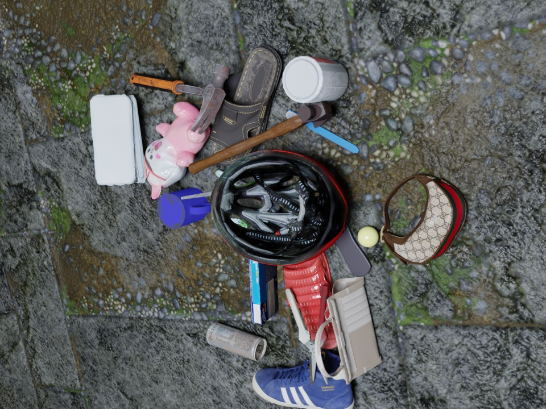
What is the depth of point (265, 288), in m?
1.099
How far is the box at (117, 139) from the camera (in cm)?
120.1
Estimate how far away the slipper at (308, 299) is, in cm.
107.6
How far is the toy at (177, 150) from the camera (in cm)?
115.7
